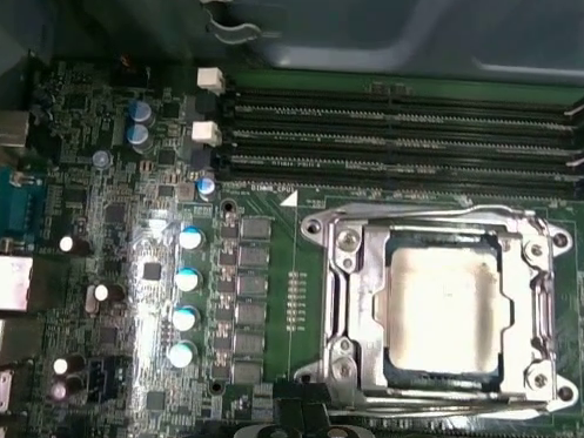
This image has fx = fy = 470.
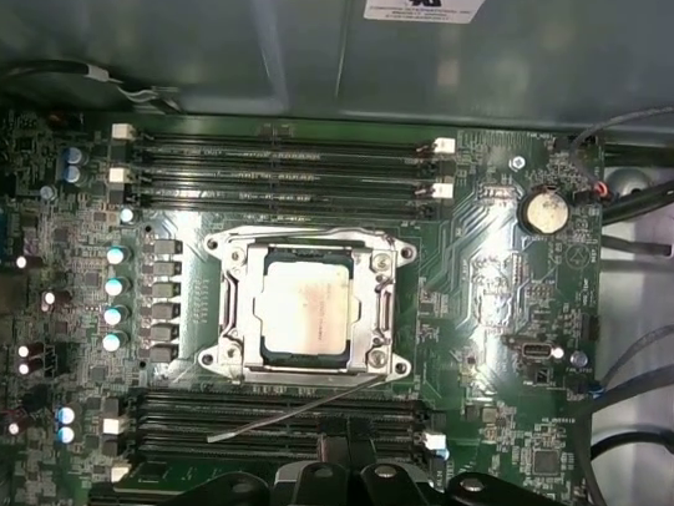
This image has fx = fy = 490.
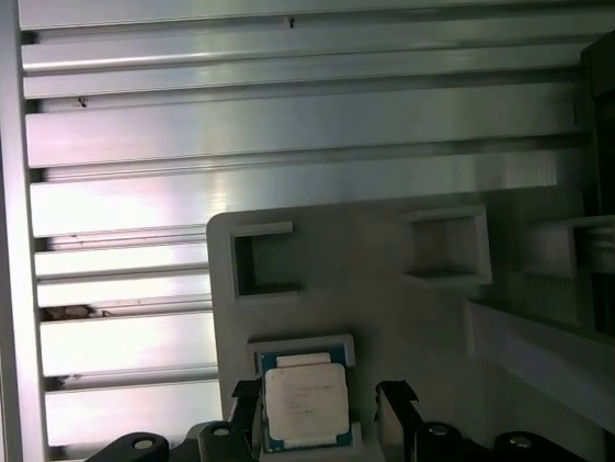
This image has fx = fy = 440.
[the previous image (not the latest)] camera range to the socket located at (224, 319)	23.8 cm.
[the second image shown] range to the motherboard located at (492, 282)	24.9 cm.
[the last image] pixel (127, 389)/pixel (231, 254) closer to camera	Pixel (231, 254).
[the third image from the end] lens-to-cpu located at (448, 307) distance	17.0 cm.
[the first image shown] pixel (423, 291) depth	17.0 cm.
